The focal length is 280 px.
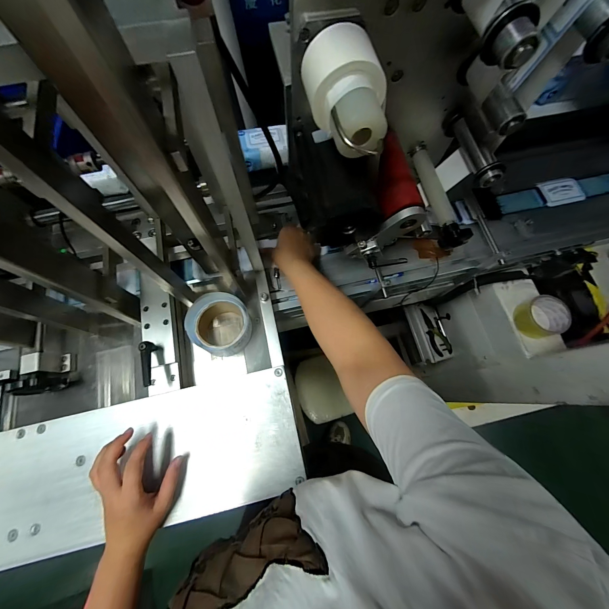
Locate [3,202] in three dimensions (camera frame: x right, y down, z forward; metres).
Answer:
(-0.421, -0.143, 0.394)

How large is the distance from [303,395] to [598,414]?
1221 millimetres

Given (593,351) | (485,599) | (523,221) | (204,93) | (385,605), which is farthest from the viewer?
(523,221)

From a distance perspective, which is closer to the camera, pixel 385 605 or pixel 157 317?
pixel 385 605

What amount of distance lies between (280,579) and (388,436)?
13.9 cm

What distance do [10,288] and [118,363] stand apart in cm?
19.9

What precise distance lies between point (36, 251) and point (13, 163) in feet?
1.077

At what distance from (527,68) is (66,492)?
0.785 meters

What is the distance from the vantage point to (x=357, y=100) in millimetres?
261

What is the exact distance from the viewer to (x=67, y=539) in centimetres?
38.1

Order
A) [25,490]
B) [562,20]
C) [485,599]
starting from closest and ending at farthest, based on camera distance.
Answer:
[485,599] → [562,20] → [25,490]

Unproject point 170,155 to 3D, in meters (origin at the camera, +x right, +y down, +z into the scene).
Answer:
(-0.111, -0.124, 0.233)

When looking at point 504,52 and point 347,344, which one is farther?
point 347,344

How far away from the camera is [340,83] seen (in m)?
0.263

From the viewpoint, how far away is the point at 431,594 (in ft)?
0.544

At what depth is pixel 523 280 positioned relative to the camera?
2.164 feet

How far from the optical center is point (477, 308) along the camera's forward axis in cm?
75.4

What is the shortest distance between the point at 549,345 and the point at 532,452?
118.9 cm

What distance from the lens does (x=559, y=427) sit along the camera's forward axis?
1.298 meters

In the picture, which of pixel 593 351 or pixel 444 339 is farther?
pixel 444 339

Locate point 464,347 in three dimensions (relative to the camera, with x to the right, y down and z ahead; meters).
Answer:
(0.476, 0.127, 0.840)

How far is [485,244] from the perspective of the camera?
0.572 metres

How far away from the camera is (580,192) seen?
62.1 cm
